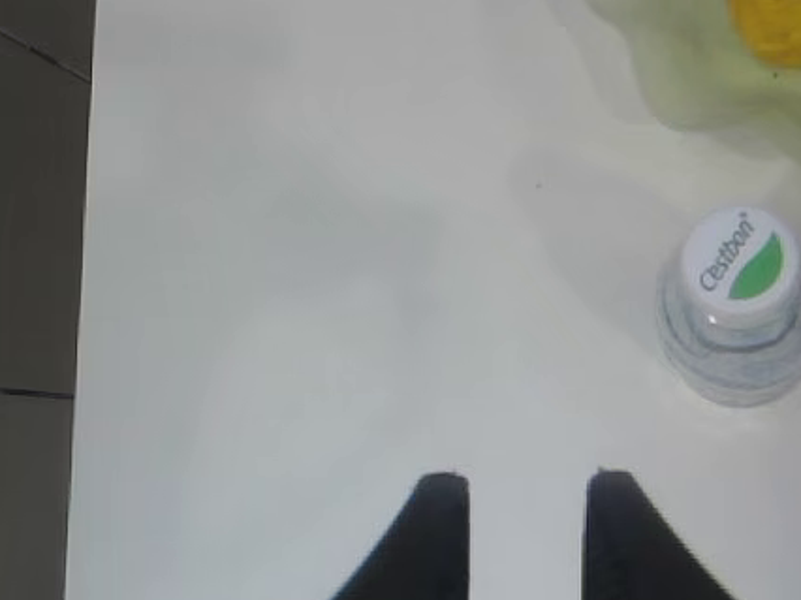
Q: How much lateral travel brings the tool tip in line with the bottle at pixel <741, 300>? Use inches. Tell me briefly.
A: Should be 2.4 in right.
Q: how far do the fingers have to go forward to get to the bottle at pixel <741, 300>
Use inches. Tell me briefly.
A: 5.3 in more.
